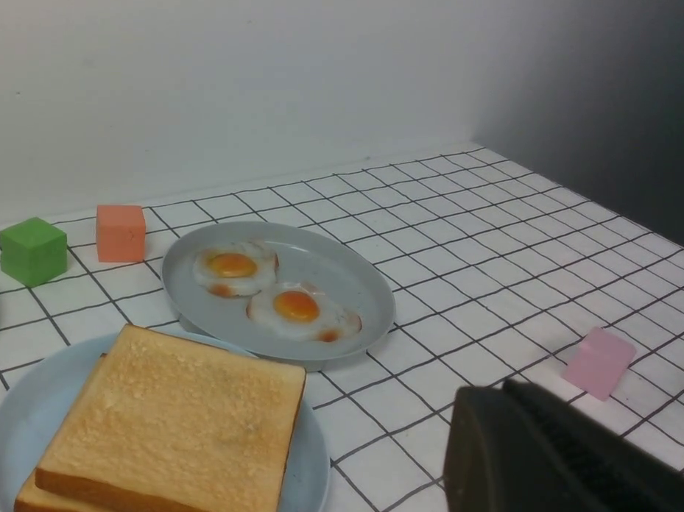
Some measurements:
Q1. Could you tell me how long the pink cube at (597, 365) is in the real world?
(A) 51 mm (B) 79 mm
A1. (A)

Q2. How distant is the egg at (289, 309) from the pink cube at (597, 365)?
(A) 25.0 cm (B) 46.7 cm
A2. (A)

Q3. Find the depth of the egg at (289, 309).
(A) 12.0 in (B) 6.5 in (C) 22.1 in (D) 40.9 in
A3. (C)

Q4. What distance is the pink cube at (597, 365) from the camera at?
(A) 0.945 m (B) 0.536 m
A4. (B)

